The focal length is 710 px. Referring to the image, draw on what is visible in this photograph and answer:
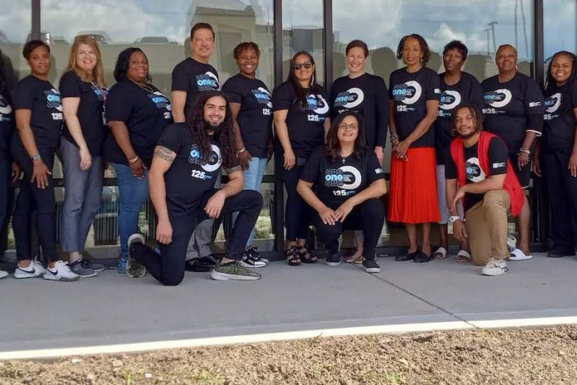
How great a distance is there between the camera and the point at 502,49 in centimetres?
550

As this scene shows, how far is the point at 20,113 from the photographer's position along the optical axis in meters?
4.88

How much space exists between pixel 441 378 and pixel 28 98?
338 centimetres

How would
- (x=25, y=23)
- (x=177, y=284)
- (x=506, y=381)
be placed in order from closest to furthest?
(x=506, y=381)
(x=177, y=284)
(x=25, y=23)

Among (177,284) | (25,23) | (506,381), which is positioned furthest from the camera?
(25,23)

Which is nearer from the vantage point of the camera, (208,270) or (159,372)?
(159,372)

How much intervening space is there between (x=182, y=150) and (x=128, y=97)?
0.69m

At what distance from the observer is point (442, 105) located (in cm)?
550

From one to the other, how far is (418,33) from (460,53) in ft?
2.65

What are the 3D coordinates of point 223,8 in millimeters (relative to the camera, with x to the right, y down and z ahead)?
(-532, -1515, 5885)

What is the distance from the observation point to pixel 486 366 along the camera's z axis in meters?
2.99

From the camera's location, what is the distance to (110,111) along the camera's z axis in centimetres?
499

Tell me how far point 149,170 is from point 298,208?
1.17 m

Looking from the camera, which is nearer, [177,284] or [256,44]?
[177,284]

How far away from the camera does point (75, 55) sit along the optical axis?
5050 mm

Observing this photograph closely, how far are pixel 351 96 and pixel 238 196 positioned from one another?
48.6 inches

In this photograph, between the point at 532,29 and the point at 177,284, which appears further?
the point at 532,29

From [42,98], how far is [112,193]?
100 centimetres

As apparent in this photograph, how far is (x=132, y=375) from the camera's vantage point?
2.93 meters

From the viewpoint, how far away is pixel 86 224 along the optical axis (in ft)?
16.9

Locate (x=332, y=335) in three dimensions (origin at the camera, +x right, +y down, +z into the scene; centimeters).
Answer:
(20, 65, 330)

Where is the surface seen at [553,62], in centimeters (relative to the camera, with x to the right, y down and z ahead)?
(208, -102, 544)

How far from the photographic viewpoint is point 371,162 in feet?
16.7
